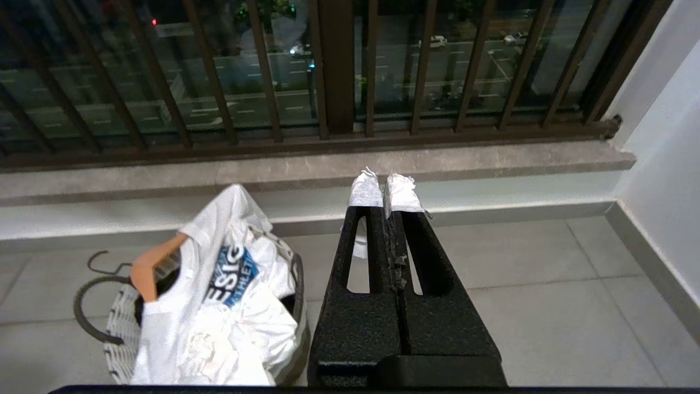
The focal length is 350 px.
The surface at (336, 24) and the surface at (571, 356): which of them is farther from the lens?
the surface at (571, 356)

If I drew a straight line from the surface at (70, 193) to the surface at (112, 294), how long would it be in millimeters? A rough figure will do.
320 mm

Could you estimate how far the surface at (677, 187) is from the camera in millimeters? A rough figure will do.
947 mm

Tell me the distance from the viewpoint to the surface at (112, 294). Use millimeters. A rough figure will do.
1051 mm

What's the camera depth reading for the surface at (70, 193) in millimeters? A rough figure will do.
955 mm

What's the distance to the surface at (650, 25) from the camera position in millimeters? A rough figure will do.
833 mm

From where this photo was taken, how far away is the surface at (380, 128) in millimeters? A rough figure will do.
1001 mm

